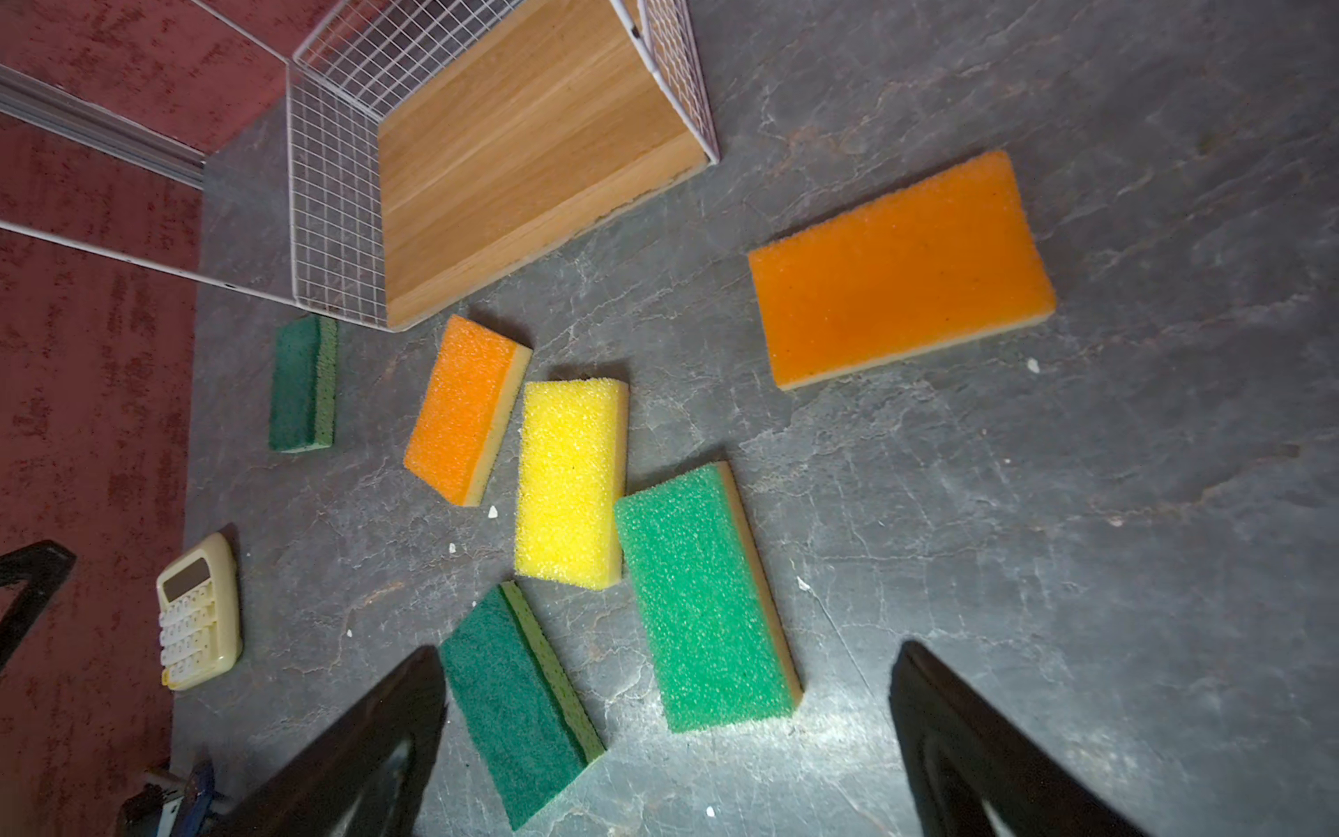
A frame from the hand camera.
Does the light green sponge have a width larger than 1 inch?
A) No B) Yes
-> B
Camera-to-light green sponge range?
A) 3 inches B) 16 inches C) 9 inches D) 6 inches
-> C
